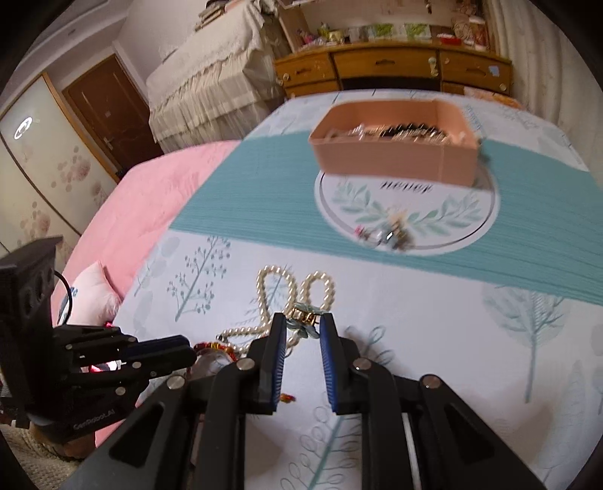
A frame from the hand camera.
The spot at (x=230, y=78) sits 99 cm from the camera.
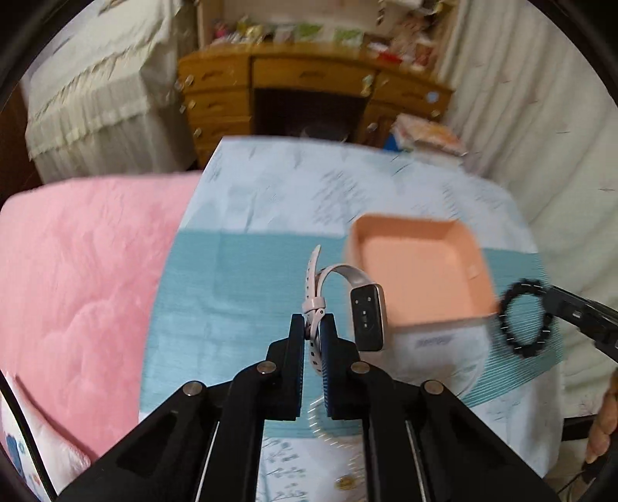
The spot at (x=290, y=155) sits 37 cm from the camera.
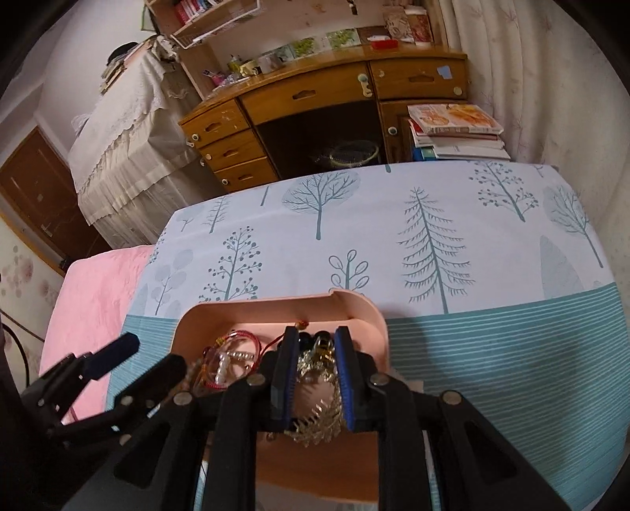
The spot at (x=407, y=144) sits 79 cm from the camera.
